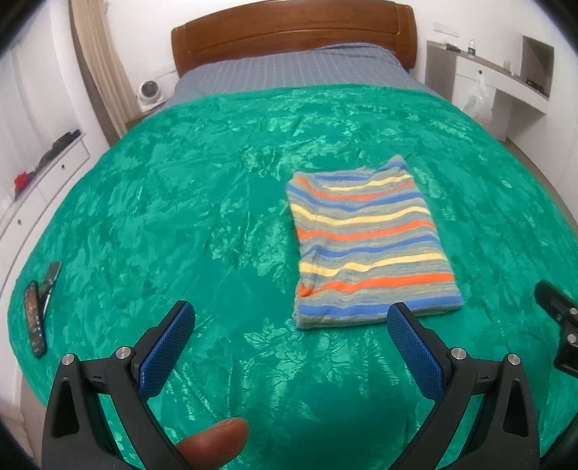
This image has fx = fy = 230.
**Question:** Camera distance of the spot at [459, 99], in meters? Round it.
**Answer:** Roughly 1.04 m.

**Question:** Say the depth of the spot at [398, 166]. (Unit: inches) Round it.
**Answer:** Approximately 13 in.

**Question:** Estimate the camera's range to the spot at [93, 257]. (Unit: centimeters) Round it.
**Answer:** Somewhere near 31 cm.

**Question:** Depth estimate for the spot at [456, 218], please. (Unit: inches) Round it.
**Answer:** 11 in or so.

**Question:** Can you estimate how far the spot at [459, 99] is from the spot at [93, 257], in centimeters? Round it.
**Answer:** It's about 195 cm.

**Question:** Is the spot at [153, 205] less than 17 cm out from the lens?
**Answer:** No

